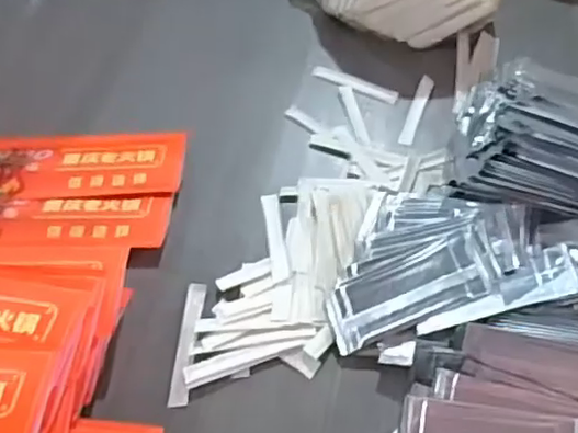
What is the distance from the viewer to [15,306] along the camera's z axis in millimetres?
479

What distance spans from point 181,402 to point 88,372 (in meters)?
0.065

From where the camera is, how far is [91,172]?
59.8 centimetres

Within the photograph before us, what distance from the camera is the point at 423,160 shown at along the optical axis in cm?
59.5

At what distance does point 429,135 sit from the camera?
0.623 meters

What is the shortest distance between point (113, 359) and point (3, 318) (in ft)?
0.270

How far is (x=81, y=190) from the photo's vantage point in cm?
59.0

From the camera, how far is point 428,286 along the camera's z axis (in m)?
0.497

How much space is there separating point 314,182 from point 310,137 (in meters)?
0.058

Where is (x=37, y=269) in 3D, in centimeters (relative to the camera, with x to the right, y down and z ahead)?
(-17.1, 3.4, 51.1)

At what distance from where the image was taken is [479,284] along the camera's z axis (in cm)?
48.3

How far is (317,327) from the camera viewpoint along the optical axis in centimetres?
51.6

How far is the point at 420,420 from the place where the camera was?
448mm

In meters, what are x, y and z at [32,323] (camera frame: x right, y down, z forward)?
(-0.160, 0.066, 0.473)

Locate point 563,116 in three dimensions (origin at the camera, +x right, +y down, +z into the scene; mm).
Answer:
(251, -91, 572)

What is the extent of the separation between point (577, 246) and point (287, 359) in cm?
23.3

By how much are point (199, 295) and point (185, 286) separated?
0.044 ft

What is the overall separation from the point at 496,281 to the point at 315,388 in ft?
0.503
